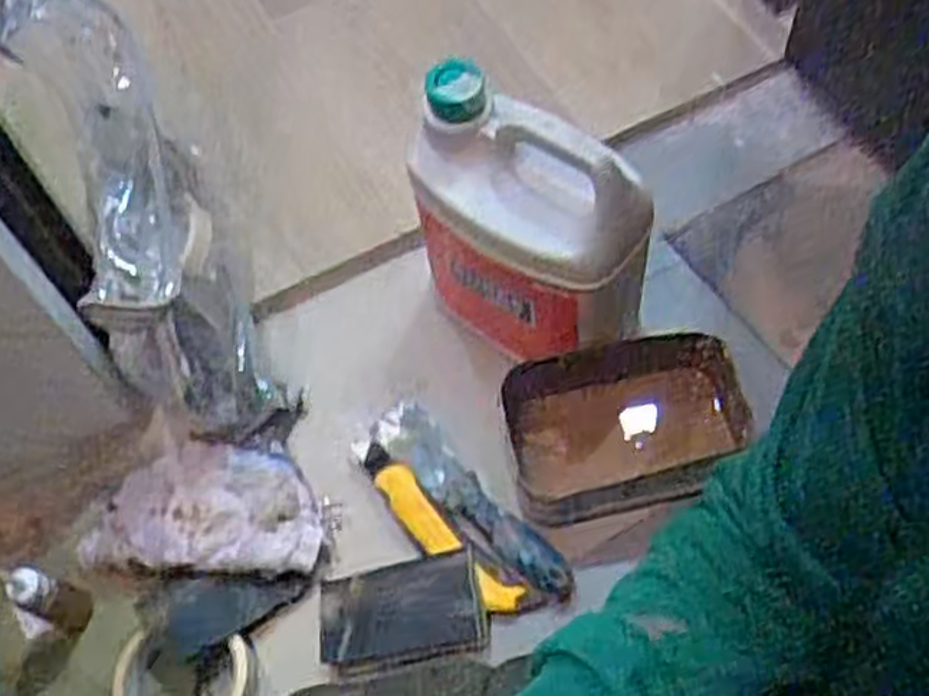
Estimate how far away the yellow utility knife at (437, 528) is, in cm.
75.2
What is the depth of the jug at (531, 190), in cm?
72.4
